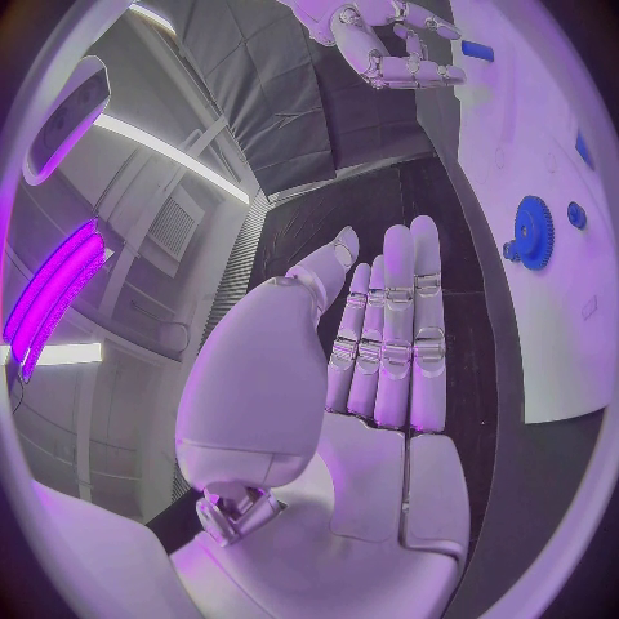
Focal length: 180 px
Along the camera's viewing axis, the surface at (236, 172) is 203.4cm out.
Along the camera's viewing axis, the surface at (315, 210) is 108.7cm out.
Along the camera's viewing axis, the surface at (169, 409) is 108.7cm out.
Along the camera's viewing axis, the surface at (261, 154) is 104.8cm out.
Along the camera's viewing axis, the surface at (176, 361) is 119.2cm out.
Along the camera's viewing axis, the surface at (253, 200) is 170.1cm out.
